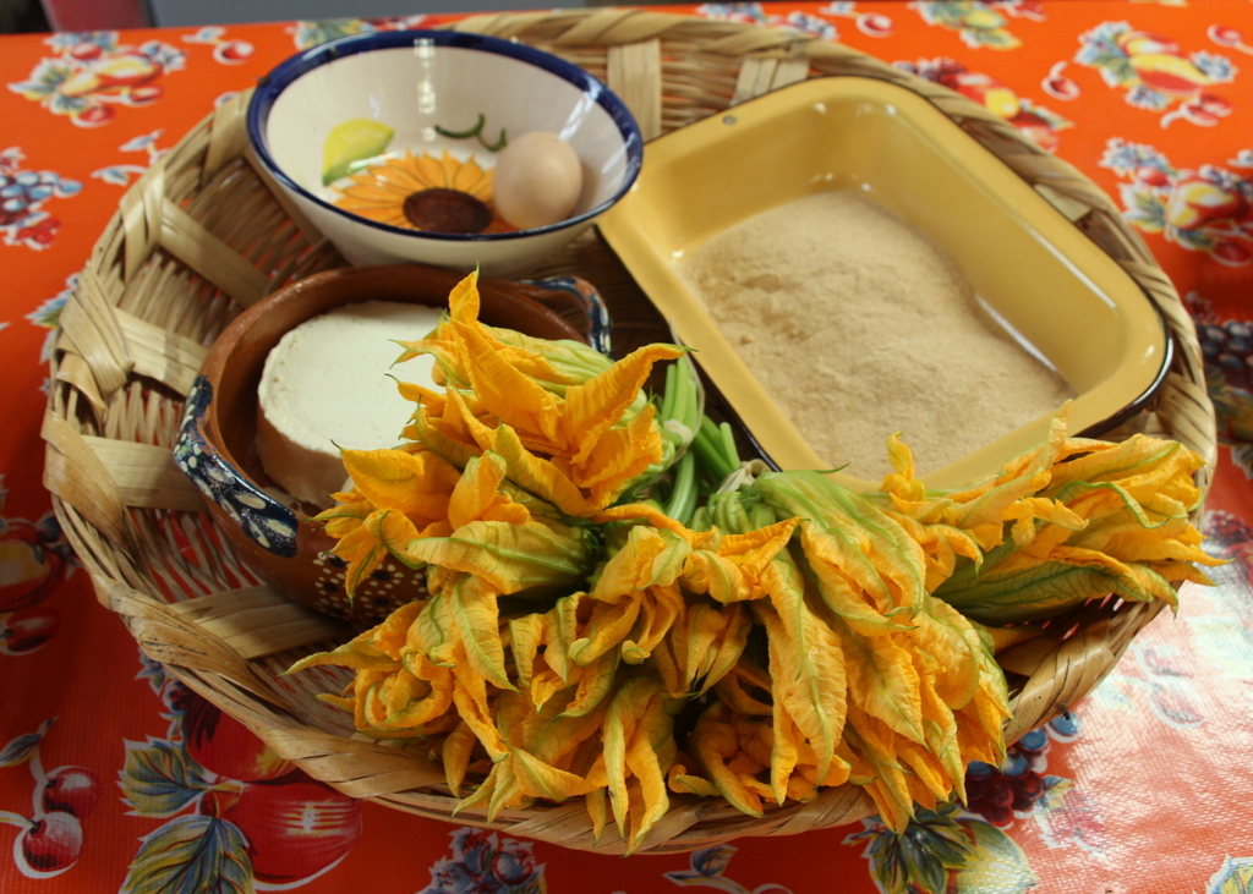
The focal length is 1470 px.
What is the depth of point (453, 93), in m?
0.842
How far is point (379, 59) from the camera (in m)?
0.824
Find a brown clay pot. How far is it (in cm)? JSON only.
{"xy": [235, 422], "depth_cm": 69.1}
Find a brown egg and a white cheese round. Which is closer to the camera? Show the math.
Brown egg: at (536, 180), depth ≈ 76.6 cm
White cheese round: at (337, 393), depth ≈ 68.5 cm
Comparison: 68.5 < 76.6
Closer to the camera: white cheese round
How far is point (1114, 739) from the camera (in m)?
0.644
